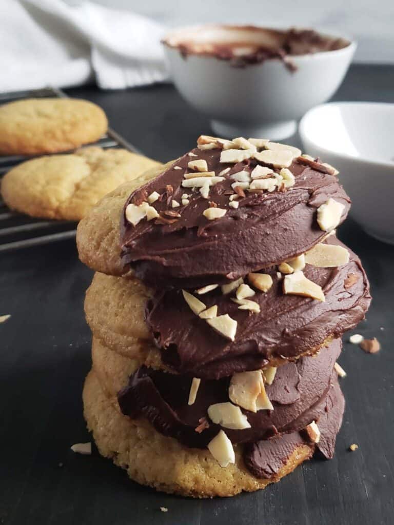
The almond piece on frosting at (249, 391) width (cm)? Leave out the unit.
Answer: 1
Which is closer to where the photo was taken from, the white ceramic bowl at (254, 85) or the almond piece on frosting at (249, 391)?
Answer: almond piece on frosting
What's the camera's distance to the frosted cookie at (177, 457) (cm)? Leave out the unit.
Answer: 26
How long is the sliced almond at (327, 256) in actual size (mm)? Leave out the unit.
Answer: 12
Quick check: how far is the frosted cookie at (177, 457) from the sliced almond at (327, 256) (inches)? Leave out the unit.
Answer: 3
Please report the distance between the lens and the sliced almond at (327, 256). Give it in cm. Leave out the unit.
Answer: 25
